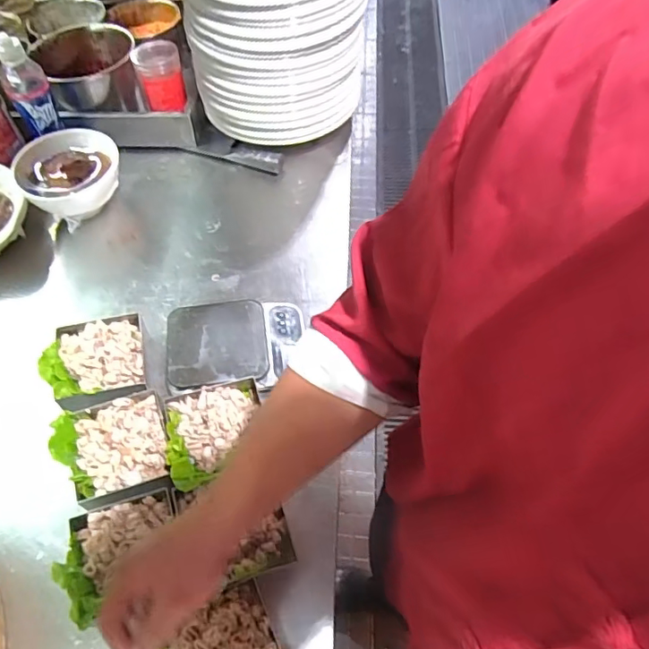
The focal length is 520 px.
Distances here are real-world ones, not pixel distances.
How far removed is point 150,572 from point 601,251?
34.7 cm

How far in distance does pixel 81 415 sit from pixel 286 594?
34.4 centimetres

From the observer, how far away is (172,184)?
990 mm

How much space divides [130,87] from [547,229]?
3.335 feet

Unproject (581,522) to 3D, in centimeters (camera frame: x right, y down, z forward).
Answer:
(11.4, 9.1, 23.9)

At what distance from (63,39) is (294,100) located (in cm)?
52.6

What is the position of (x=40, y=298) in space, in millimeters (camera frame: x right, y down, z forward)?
(-491, -41, 863)

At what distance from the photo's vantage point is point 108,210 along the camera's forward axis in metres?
0.944

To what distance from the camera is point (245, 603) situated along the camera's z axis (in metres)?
0.510

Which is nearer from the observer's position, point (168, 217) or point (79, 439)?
point (79, 439)

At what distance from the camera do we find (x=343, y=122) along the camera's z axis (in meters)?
1.027

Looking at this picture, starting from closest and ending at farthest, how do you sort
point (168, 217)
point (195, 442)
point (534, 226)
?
point (534, 226) → point (195, 442) → point (168, 217)

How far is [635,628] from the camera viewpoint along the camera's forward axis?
23.3cm

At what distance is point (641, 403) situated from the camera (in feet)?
0.696

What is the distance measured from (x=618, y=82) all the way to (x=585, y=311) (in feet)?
0.273

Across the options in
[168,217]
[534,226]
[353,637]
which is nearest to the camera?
[534,226]

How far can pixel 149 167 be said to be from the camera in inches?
40.76

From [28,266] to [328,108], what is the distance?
1.929ft

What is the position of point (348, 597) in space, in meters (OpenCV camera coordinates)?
(0.054, 0.667, 1.196)

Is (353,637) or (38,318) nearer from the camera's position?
(38,318)

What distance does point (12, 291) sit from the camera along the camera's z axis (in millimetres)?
867

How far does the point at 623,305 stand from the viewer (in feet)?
0.707

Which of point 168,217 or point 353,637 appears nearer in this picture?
point 168,217
